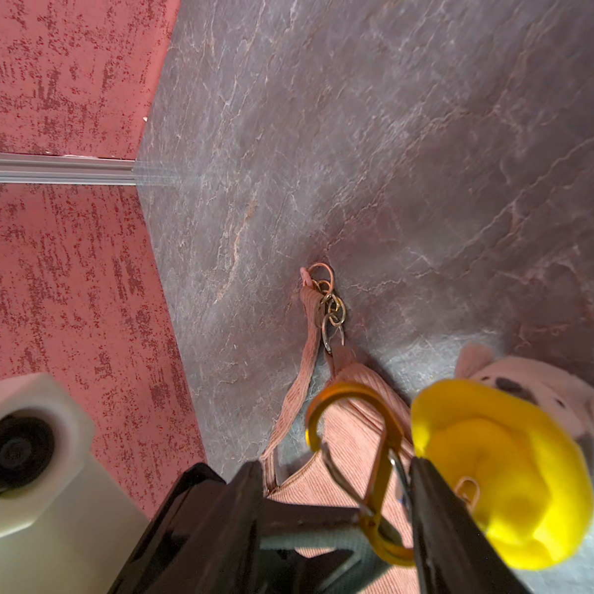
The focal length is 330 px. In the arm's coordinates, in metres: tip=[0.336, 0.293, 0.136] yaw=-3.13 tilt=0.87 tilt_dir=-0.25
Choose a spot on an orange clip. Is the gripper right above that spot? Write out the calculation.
Orange clip: pixel (356, 463)
Where the gripper would land: (426, 414)
Offset right in the image ≈ -0.092 m
Offset up in the image ≈ -0.114 m
Image right, in the arm's axes = (cos(yaw), sin(yaw)) = (cos(-3.13), sin(-3.13)) = (-1.000, -0.012)
Image up, in the arm's axes = (-sin(yaw), cos(yaw)) = (0.012, -1.000)
Move = offset right × image right + offset up × image up = -0.092 × (-1.000, -0.012) + (-0.114) × (0.012, -1.000) = (0.091, 0.115) m
New position = tip + move = (0.336, 0.293) + (0.091, 0.115) = (0.427, 0.408) m
Distance to move = √(0.091² + 0.115²) = 0.147 m
Lined up (within 0.02 m)? 0.147 ≥ 0.02, so no
